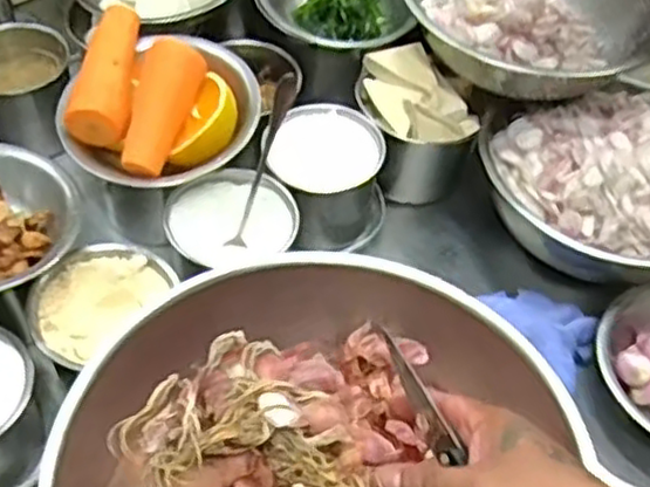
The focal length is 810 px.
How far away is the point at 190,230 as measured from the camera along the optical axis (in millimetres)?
638

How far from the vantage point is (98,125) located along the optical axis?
61.0cm

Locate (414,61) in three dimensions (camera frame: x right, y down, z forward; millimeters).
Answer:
(76, -155, 703)

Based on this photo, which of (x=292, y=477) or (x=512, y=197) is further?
(x=512, y=197)

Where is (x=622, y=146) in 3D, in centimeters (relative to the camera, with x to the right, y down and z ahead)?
(23.2, -7.5, 64.1)

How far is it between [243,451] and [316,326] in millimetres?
216

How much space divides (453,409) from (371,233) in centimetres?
29.6

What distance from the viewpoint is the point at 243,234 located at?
2.051ft

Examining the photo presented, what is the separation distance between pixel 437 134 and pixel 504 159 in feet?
0.20

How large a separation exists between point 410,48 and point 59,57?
315mm

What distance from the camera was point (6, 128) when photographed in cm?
70.5

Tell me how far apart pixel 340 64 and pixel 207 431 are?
0.47 metres

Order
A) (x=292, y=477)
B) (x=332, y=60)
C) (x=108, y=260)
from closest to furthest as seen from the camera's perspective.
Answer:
(x=292, y=477) < (x=108, y=260) < (x=332, y=60)

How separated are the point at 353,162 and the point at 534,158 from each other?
0.480 ft

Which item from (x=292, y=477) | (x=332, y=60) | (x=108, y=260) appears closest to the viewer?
(x=292, y=477)

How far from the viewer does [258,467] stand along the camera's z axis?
1.267 feet

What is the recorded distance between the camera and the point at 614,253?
2.066 feet

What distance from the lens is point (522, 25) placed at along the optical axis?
712 mm

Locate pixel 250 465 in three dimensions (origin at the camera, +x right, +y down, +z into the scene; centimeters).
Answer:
(-3.7, 10.8, 38.5)

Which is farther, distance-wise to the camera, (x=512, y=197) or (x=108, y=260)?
(x=512, y=197)

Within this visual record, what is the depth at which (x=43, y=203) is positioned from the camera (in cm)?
57.8

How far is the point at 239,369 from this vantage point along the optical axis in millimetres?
431

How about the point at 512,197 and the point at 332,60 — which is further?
the point at 332,60
